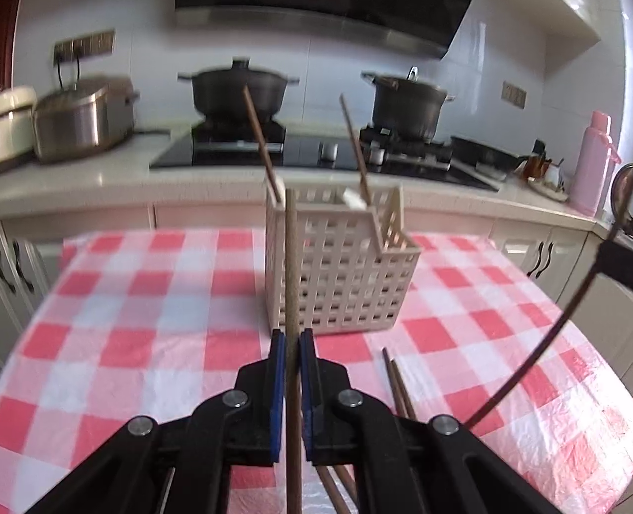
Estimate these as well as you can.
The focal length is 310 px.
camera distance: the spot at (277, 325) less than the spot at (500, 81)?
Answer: Yes.
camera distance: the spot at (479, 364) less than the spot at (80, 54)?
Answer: Yes.
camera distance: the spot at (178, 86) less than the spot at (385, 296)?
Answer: No.
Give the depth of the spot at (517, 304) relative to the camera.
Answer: 419mm.
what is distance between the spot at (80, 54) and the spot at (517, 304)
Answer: 1383mm.
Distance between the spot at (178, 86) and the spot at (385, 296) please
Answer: 955mm.
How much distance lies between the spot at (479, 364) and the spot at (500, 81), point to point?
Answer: 1342mm.
